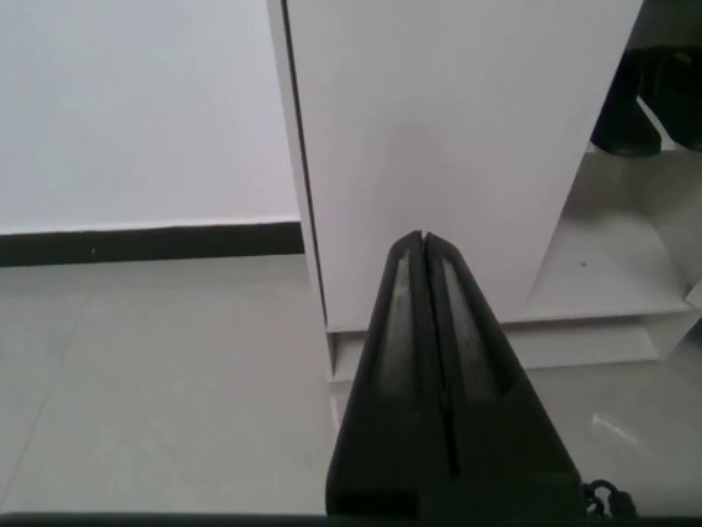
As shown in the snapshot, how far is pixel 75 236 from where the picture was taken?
66.9cm

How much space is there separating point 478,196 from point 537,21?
13.5 cm

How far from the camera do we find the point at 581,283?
51.3 centimetres

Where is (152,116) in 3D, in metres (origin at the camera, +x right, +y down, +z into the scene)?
(-0.226, -0.169, 0.563)

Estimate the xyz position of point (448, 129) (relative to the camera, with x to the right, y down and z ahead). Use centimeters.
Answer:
(6.9, -9.5, 33.3)

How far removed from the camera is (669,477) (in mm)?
507

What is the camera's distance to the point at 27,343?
0.64m

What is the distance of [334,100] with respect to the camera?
0.31 m

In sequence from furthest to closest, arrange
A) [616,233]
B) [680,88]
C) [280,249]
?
1. [280,249]
2. [616,233]
3. [680,88]

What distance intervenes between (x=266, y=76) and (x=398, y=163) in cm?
25.4

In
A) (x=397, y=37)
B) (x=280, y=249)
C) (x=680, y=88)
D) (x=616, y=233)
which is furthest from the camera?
(x=280, y=249)

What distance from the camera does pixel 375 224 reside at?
0.40m

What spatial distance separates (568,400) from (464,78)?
43.8 centimetres

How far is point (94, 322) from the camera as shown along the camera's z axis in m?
0.65

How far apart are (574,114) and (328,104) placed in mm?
172

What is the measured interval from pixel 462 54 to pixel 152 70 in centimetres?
37.2

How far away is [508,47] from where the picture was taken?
293mm

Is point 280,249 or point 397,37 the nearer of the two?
point 397,37

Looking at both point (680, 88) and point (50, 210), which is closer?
point (680, 88)

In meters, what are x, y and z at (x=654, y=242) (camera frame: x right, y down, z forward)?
(0.357, -0.025, 0.532)

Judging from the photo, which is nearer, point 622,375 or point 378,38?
point 378,38

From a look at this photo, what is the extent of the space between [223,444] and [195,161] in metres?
0.34

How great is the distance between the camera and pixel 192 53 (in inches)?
20.21
